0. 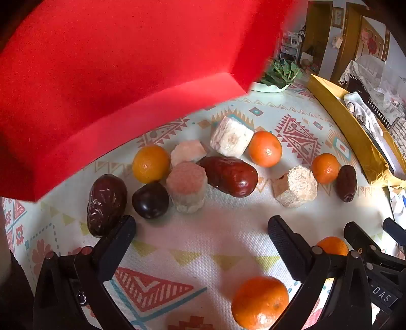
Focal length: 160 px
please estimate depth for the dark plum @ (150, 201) 10 centimeters
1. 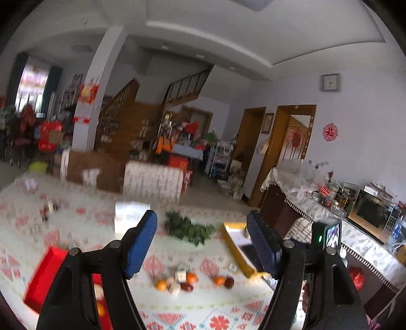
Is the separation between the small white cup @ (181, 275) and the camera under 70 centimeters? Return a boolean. true
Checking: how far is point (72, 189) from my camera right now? 59 centimeters
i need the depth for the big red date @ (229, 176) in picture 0 11 centimeters
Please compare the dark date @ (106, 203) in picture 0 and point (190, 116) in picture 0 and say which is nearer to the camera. the dark date @ (106, 203) in picture 0
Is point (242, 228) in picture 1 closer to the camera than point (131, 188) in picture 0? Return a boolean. false
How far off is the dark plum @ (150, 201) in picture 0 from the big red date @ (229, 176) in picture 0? 6 centimeters
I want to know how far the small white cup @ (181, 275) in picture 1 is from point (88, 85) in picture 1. 280 centimeters
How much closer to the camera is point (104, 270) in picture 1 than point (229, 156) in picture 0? 7 centimeters
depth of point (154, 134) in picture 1 287 centimeters
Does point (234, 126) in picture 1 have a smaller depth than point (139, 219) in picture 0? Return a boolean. false
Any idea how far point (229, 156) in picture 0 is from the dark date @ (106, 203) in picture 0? 10 centimeters
